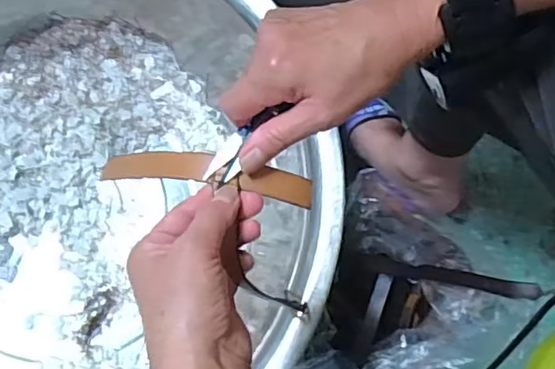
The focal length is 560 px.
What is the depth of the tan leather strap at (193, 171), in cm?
37.4
